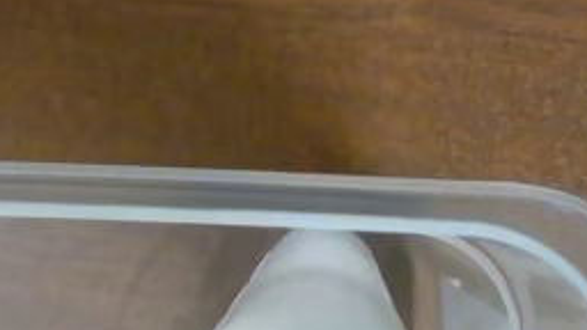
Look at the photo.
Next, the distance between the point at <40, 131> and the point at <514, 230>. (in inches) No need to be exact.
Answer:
5 in.
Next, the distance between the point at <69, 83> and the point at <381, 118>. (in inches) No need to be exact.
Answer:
3 in.
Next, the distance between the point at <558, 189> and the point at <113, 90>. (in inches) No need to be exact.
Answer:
4 in.
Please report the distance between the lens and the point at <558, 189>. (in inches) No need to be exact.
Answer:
7 in.
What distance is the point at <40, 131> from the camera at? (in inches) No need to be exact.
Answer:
7 in.
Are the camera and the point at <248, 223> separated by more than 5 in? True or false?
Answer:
True.
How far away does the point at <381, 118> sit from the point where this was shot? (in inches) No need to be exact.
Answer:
7 in.
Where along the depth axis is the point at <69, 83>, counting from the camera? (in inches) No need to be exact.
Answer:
7 in.
